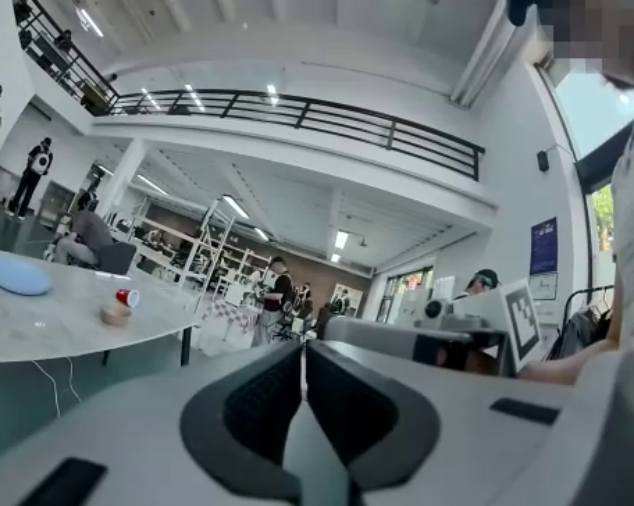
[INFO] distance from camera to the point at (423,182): 7.3 feet.
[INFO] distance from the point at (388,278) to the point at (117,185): 20.4 feet.
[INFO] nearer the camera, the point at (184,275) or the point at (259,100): The point at (184,275).
